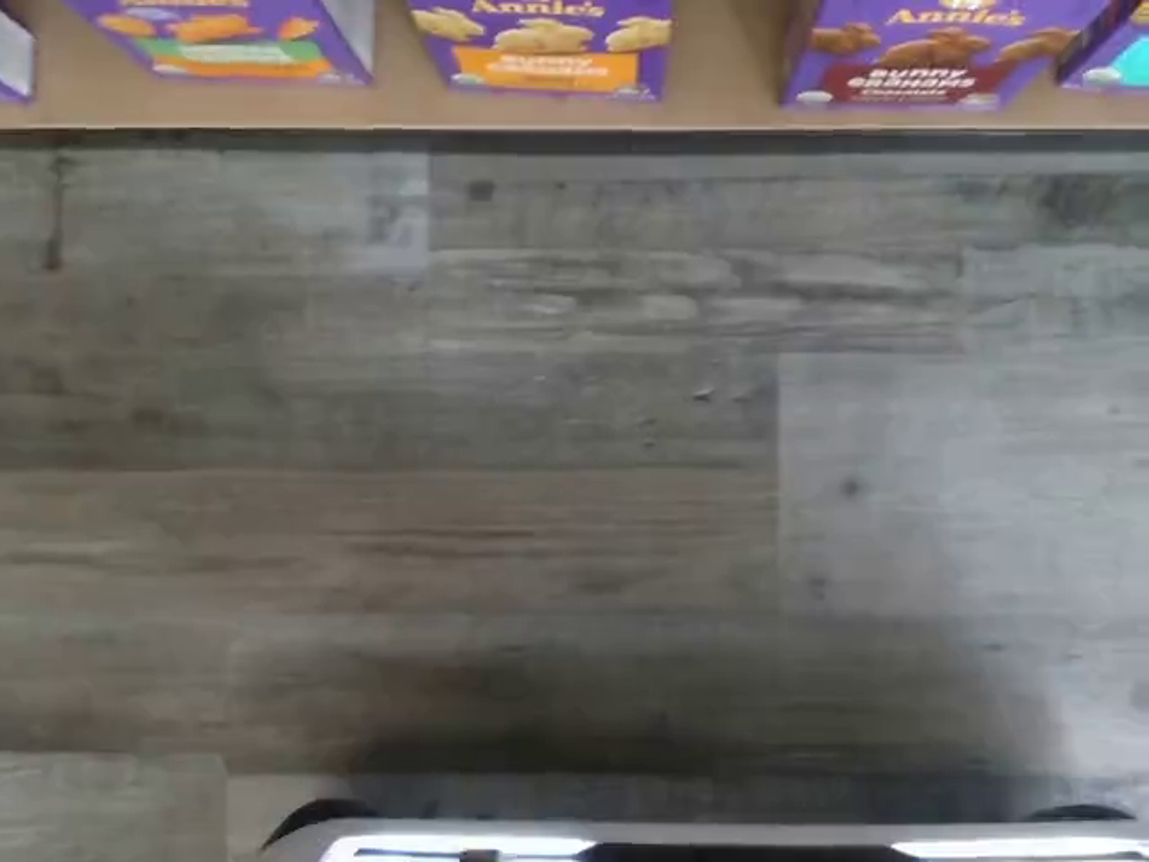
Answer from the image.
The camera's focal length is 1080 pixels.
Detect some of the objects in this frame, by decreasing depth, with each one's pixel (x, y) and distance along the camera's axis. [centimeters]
- purple snack box: [616, 49]; 60.6 cm
- purple snack box: [903, 54]; 59.5 cm

